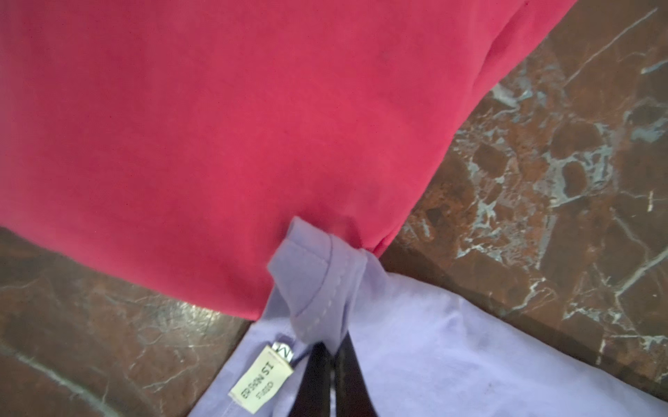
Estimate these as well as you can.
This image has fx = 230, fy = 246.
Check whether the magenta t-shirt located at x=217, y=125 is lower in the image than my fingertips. No
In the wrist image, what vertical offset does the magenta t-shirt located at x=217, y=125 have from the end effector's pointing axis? Up 0.075 m
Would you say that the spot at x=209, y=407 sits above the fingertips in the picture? No
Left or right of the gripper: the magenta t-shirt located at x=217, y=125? Left
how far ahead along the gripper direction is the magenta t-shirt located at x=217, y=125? 0.022 m
